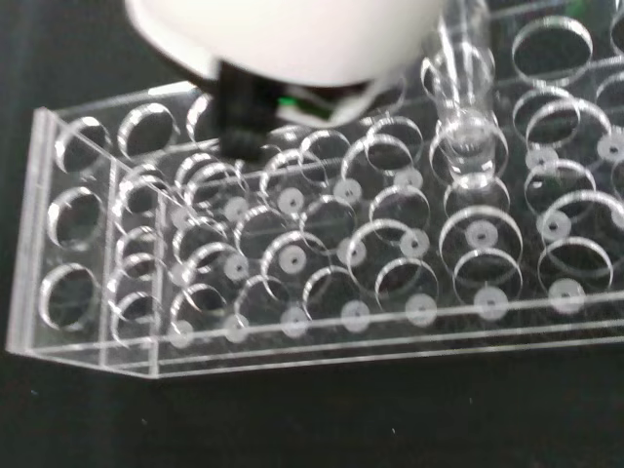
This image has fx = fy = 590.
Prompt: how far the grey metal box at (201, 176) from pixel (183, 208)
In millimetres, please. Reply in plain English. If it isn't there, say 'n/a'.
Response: n/a

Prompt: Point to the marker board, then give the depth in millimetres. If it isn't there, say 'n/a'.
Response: n/a

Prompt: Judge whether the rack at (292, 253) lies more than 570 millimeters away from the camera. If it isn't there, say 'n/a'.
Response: no

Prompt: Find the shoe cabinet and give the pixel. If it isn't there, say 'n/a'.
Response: n/a

